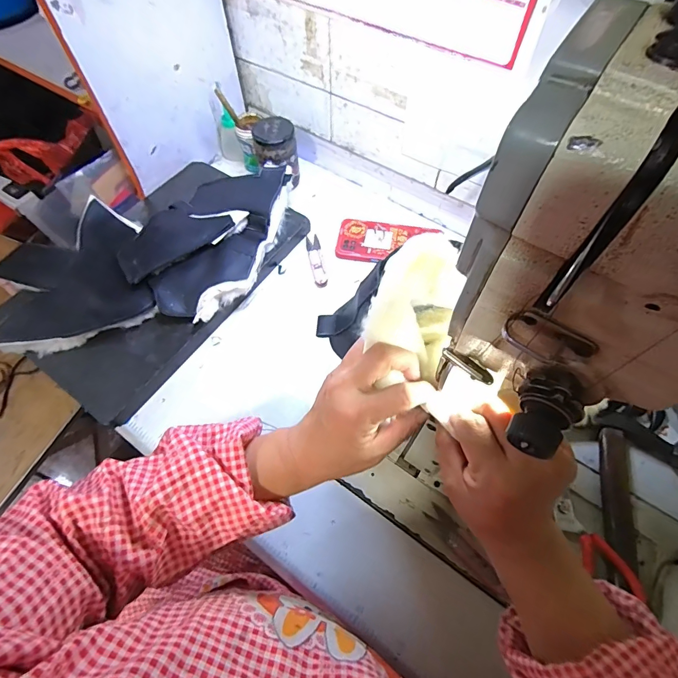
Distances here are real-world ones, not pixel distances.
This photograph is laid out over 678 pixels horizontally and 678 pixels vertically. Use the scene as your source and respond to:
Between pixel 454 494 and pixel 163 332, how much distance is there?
16.49 inches

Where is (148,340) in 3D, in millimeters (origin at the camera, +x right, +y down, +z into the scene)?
(-251, 2, 516)

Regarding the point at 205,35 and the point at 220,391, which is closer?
the point at 220,391

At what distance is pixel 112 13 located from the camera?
0.472 metres

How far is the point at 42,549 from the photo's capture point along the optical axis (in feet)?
0.790

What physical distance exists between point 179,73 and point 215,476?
1.942 ft

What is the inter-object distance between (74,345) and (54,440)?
320 mm

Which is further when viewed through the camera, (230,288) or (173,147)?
(173,147)

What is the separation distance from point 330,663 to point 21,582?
18.0 centimetres

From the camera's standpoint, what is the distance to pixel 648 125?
0.316 feet

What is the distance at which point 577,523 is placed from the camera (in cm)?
40.7

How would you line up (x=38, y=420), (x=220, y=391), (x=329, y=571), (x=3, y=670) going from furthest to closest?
(x=38, y=420)
(x=220, y=391)
(x=329, y=571)
(x=3, y=670)

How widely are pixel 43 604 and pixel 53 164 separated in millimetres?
743

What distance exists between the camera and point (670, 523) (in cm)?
42.8

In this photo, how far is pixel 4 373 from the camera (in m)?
0.770

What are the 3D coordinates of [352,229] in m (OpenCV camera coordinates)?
(0.021, -0.171, 0.612)

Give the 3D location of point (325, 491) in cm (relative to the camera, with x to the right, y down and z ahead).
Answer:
(-1.5, 17.4, 44.6)

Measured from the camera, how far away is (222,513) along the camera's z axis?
276 mm

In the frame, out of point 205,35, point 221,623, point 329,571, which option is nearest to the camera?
point 221,623

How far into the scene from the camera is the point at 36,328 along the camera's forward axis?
0.504 metres

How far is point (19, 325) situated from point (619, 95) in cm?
63.3

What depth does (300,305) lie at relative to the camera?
0.566m

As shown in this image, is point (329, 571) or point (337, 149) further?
point (337, 149)
